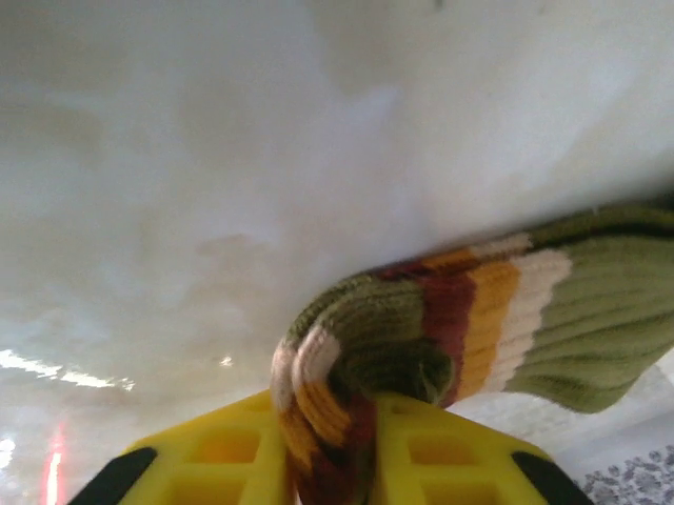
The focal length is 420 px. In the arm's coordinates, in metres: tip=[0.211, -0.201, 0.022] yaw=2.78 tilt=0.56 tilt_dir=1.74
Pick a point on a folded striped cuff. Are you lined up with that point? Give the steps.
Folded striped cuff: at (358, 348)
Where the gripper would land: (319, 360)
Offset right in the image ≈ 0.005 m
Offset up in the image ≈ 0.022 m
Image right, in the arm's axes = (cos(yaw), sin(yaw)) = (cos(2.78), sin(2.78)) = (-0.935, 0.354)
Image up, in the arm's axes = (-sin(yaw), cos(yaw)) = (-0.354, -0.935)
Move = offset right × image right + offset up × image up = 0.005 × (-0.935, 0.354) + 0.022 × (-0.354, -0.935) = (-0.012, -0.019) m
New position = tip + move = (0.211, -0.201) + (-0.012, -0.019) = (0.199, -0.220) m
Length of the move = √((-0.012)² + (-0.019)²) = 0.022 m
Lined up (within 0.02 m)? 0.022 ≥ 0.02, so no
